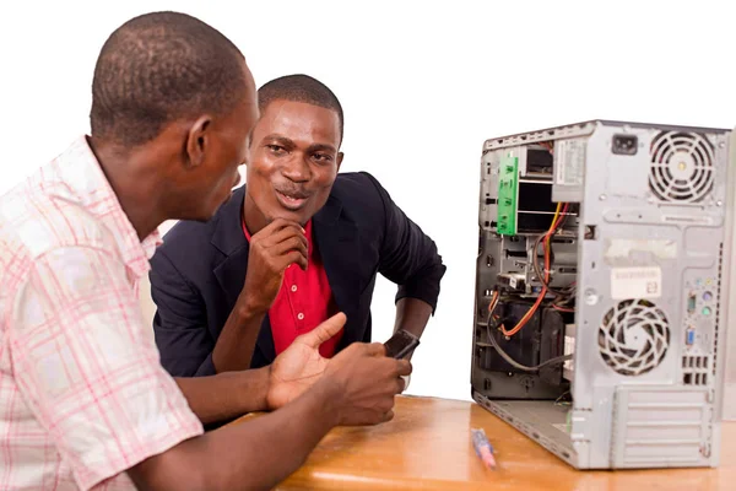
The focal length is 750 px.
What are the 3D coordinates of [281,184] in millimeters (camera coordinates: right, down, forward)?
(-206, -145, 1780)

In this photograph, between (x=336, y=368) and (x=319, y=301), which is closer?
(x=336, y=368)

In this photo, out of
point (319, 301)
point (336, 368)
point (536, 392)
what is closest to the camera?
point (336, 368)

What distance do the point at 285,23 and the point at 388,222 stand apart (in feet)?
4.92

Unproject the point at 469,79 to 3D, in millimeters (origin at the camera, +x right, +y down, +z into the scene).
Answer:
(427, -701, 3146)

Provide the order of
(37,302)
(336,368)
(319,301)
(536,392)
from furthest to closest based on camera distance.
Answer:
(319,301) → (536,392) → (336,368) → (37,302)

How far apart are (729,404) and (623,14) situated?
2.04 metres

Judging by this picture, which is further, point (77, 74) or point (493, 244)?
point (77, 74)

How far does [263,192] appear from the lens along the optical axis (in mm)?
1810

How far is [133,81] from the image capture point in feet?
3.43

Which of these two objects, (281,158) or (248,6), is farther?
(248,6)

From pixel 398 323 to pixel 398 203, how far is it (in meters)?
1.14

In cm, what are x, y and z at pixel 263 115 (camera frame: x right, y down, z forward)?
(-25, -31, 181)

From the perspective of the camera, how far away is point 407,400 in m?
1.53

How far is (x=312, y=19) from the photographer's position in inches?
125

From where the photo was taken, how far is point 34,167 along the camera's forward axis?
3.14 metres

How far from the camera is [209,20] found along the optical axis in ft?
10.6

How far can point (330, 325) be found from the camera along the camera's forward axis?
4.50ft

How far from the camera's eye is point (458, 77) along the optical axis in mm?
3148

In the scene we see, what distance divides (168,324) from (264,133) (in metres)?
0.50

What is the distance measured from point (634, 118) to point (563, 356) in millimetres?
1908

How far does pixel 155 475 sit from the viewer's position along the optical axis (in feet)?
3.02

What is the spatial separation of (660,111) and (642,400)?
213 centimetres
